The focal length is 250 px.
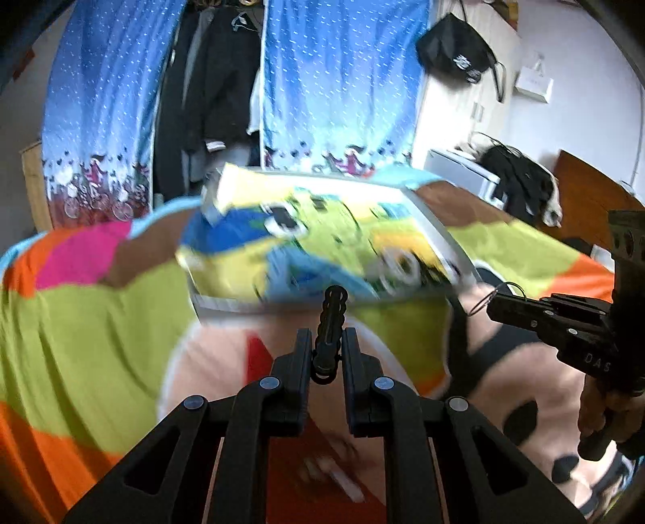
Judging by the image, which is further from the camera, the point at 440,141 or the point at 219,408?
the point at 440,141

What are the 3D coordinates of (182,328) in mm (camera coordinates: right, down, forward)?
(-136, 55, 205)

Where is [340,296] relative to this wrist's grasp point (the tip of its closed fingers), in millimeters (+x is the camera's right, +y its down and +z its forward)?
(10, -20, 9)

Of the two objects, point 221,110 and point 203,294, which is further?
point 221,110

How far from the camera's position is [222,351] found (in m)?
0.20

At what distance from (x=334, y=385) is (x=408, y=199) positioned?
0.36 meters

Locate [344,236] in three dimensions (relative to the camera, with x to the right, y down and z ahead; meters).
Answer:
(0.028, -0.048, 0.337)

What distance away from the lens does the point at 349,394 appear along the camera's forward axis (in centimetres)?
7.7

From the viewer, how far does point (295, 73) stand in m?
0.67

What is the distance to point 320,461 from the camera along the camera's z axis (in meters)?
0.18

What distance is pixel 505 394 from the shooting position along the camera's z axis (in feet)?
0.80

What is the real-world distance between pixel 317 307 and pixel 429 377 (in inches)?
6.23

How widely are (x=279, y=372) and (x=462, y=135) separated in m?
1.40

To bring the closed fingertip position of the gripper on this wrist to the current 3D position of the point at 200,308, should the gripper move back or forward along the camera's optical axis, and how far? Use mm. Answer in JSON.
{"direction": "forward", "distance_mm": 52}

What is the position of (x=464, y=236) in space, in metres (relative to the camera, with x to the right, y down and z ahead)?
(0.271, -0.067, 0.420)

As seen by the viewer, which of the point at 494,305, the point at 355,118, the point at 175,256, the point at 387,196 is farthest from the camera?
the point at 355,118

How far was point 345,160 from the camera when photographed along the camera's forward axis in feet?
3.00

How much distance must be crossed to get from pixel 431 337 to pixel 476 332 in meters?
0.08

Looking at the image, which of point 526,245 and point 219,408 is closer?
point 219,408

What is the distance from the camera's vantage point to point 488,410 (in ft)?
0.77

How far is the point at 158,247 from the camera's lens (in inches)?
11.28

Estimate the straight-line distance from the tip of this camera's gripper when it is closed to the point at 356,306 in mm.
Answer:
117

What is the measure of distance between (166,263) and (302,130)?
77.0 centimetres

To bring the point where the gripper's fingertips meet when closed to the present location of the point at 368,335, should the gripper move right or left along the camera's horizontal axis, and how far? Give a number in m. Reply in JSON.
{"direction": "right", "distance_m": 0.046}

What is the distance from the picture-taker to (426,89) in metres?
0.83

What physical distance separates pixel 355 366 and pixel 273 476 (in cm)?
17.4

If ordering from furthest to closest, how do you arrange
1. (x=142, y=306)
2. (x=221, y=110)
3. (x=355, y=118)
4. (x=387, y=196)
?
(x=355, y=118) > (x=221, y=110) > (x=387, y=196) > (x=142, y=306)
